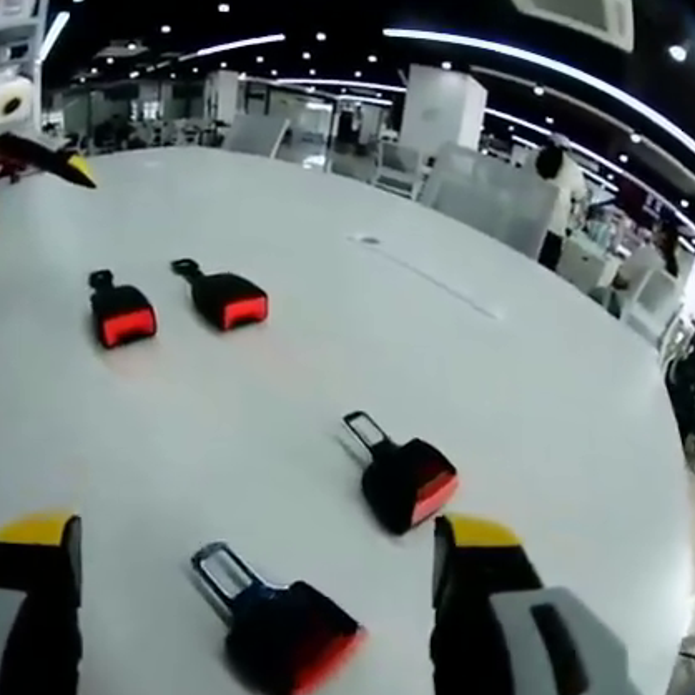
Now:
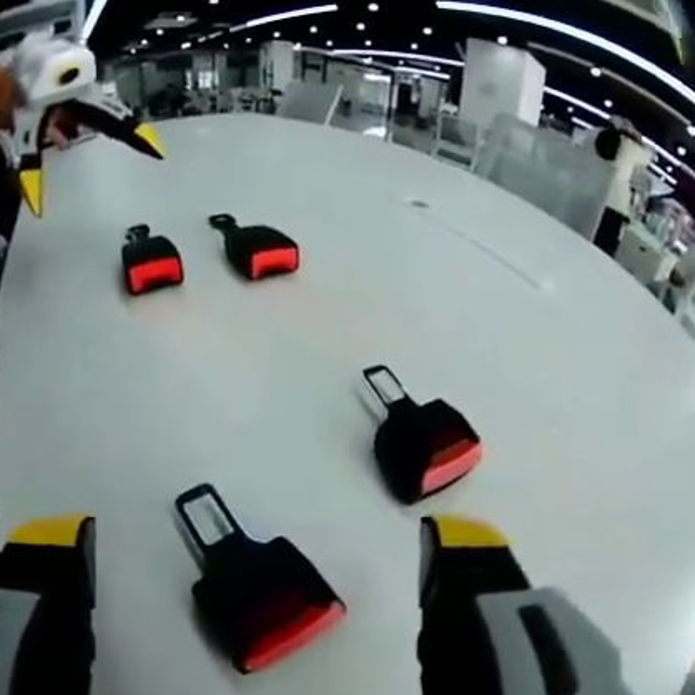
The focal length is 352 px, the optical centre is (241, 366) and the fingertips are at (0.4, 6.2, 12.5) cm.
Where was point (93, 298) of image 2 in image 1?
[65, 351]
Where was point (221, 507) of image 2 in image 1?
[236, 562]
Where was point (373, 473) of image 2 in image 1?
[364, 510]
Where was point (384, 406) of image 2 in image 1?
[367, 449]
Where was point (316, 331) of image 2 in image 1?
[291, 380]
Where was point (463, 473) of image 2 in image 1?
[445, 501]
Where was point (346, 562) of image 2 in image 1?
[355, 595]
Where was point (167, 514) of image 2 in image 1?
[181, 573]
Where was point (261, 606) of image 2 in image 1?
[296, 645]
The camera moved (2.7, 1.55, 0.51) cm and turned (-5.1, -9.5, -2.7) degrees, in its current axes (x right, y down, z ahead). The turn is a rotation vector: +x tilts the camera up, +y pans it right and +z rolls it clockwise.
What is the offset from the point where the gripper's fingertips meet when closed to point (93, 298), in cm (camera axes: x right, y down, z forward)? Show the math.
In image 1: (65, 351)
Lens distortion: too large to triangulate
Estimated depth ≈ 28.4 cm
Right of the camera ≈ -12.9 cm
Down from the camera ≈ -5.9 cm
From the fingertips = (right, down, depth) - fingertips = (-12.9, -5.9, 28.4) - (0.4, 6.2, 12.5) = (-13.3, -12.1, 15.9) cm
Is that point where the fingertips would close? no
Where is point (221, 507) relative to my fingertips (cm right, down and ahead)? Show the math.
In image 1: (236, 562)
Lens distortion: large, but it has little effect on this depth
Without the rotation = (236, 562) rotated by (5.1, 9.5, 2.7) degrees = (285, 525)
Parallax in x = 285 - 221 = 64 px
Pixels from centre = 285 - 241 = 44 px
Depth = (focal length * move right - pixels from centre * move ahead) / parallax = (352 * 2.7 - 44 * 0.51) / 64 = (950.4 - 22.44) / 64 = 927.96 / 64 = 14.5 cm
Right of the camera ≈ -0.9 cm
Down from the camera ≈ 6.2 cm
From the fingertips = (right, down, depth) - fingertips = (-0.9, 6.2, 14.5) - (0.4, 6.2, 12.5) = (-1.3, 0.0, 2.0) cm
Is that point where the fingertips would close? no
